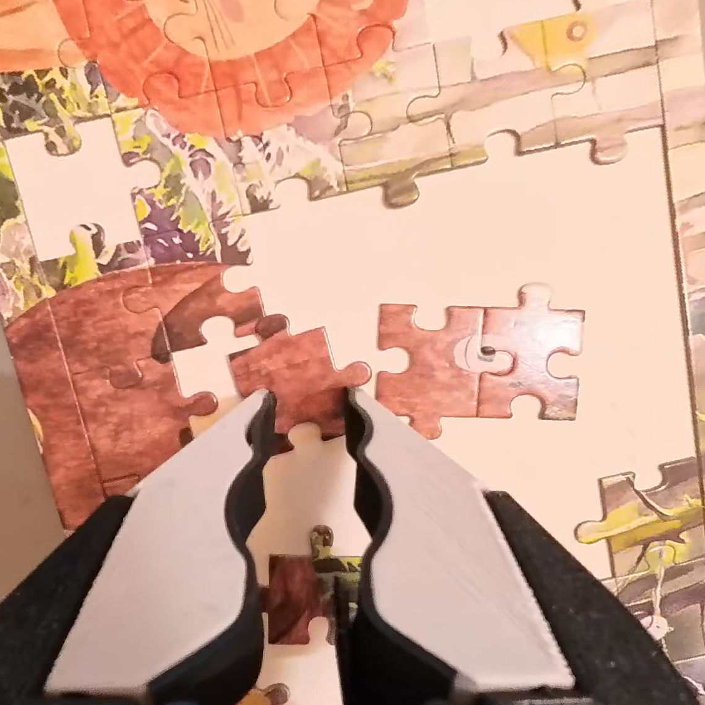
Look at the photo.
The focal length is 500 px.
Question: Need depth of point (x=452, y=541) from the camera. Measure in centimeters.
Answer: Close to 8.0 cm.

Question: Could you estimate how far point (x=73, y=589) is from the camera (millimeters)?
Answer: 67 mm, roughly.

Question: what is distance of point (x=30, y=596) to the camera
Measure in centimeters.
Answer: I'd say 6.5 cm.

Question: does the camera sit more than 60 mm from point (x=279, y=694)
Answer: yes

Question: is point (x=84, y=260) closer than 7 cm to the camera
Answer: no

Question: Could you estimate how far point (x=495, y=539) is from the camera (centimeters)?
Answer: That's 8.1 cm.

